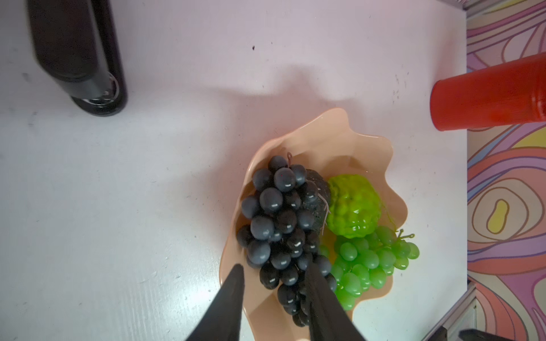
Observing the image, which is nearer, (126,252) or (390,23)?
(126,252)

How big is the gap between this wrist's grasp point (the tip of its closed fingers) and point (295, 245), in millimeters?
64

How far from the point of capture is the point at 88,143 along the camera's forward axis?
159 mm

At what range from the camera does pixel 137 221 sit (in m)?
0.178

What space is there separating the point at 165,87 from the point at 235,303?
0.606 ft

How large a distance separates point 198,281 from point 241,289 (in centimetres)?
15.0

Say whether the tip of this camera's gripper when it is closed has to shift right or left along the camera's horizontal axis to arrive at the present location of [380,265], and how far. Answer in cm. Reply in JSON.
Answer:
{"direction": "right", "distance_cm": 12.0}

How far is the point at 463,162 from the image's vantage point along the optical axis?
0.498 meters

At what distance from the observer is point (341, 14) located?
28.1cm

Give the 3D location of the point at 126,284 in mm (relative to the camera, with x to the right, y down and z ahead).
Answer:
(-137, 101, 177)

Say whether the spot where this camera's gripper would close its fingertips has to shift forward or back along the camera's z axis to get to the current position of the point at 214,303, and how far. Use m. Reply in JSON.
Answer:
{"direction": "back", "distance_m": 0.025}

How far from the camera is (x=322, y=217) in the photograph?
0.656 ft

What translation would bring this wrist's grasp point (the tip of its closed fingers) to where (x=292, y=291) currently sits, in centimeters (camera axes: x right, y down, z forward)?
(1.8, 5.7, 8.4)

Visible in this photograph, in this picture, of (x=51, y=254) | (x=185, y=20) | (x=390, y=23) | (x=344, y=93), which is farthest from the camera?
(x=390, y=23)

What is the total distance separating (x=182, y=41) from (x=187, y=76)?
0.031m

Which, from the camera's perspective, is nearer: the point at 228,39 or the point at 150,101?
the point at 150,101

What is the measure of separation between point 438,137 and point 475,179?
0.824 ft

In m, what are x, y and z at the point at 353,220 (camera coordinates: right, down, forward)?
(0.086, 0.054, 0.208)

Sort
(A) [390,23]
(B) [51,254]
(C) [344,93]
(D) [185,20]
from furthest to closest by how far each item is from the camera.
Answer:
(A) [390,23] → (C) [344,93] → (D) [185,20] → (B) [51,254]

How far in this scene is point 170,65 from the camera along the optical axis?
7.22 inches

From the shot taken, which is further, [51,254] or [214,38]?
[214,38]

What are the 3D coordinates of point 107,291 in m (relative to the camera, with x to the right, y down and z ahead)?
(-0.149, 0.104, 0.171)

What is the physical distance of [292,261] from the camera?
0.181 m

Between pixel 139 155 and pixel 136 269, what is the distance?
101 millimetres

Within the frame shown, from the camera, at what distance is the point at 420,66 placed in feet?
1.263

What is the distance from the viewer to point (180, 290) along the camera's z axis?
19.8 centimetres

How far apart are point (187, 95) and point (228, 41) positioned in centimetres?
7.3
